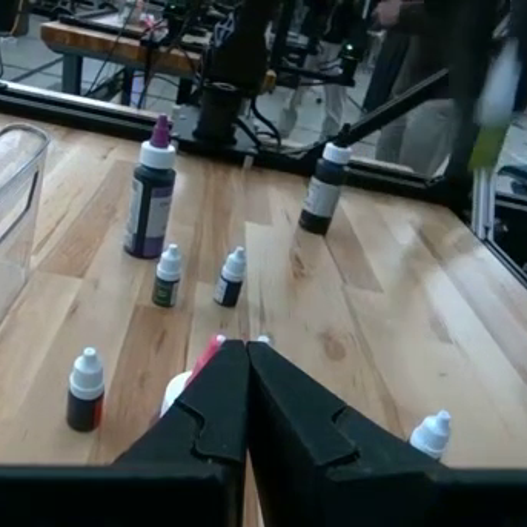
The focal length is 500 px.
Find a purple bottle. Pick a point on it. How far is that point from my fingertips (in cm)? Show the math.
Where the fingertips would meet: at (253, 368), depth ≈ 11.0 cm
Purple bottle: at (152, 185), depth ≈ 39.9 cm
Ahead = object depth - fingertip depth = 39.9 - 11.0 = 28.9 cm
Right of the fingertips ≈ -5.3 cm
Down from the fingertips ≈ -9.6 cm
Straight-line distance = √(ahead² + right² + down²) = √(28.9² + (-5.3)² + (-9.6)²) = 30.9 cm
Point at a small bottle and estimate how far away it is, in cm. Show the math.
Position in the image: (328, 178)
Edges: (311, 230), (337, 147)
Size in the image = √((337 - 311)² + (230 - 147)²) = 87 px
Physical size ≈ 9.2 cm
Distance from the camera = focal length × physical size / size in the image = 500 × 9.2 / 87 = 52.9 cm
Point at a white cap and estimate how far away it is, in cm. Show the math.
Position in the image: (88, 369)
Edges: (86, 348), (86, 398)
Size in the image = 398 - 348 = 50 px
Physical size ≈ 2.6 cm
Distance from the camera = focal length × physical size / size in the image = 500 × 2.6 / 50 = 26.0 cm
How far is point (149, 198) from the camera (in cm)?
40.5
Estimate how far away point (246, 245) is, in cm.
49.6
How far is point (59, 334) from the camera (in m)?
0.326
